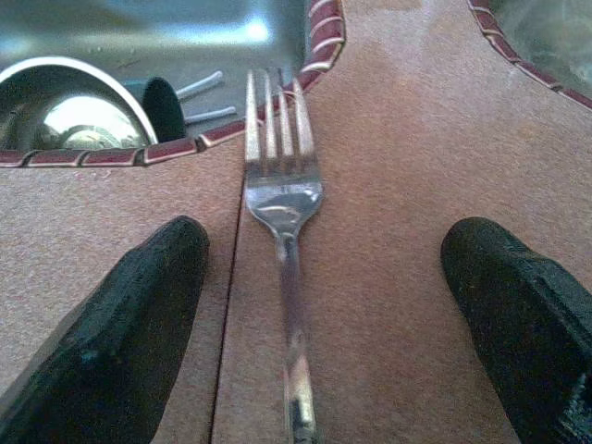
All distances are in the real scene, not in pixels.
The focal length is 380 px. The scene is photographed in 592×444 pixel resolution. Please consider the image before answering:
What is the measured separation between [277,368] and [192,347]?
0.022 meters

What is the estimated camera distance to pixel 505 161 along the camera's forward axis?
0.121 m

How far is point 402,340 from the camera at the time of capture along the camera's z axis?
0.090 meters

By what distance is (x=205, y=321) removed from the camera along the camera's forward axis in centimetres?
9.5

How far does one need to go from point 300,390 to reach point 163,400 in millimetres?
30

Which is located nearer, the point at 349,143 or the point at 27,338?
the point at 27,338

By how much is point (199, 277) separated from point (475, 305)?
6.6 cm

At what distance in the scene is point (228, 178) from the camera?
120 mm

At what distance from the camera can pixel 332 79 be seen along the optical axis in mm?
147

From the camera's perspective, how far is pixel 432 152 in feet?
0.405

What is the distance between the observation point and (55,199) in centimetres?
11.8

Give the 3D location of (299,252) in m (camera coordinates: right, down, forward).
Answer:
(0.001, 0.010, 0.104)

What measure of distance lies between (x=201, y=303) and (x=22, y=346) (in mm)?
44

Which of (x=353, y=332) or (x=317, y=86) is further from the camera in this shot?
(x=317, y=86)

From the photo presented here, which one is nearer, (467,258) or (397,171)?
(467,258)

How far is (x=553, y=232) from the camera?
106 millimetres

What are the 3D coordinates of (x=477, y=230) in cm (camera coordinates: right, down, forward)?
(4.5, 0.4, 9.2)
